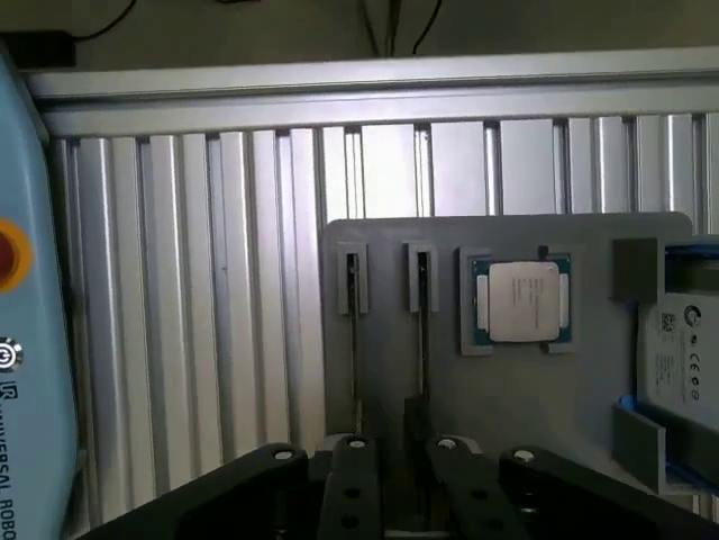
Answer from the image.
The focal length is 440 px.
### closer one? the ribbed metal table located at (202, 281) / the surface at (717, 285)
The surface at (717, 285) is closer to the camera.

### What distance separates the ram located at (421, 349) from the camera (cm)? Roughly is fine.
It's roughly 25 cm from the lens.

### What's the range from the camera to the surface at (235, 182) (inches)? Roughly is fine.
10 in, roughly.

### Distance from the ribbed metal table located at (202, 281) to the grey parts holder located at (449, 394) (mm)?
Approximately 154 mm.

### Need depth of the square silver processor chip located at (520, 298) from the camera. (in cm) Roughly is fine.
The depth is 23 cm.

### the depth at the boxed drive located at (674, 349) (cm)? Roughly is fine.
I'd say 21 cm.

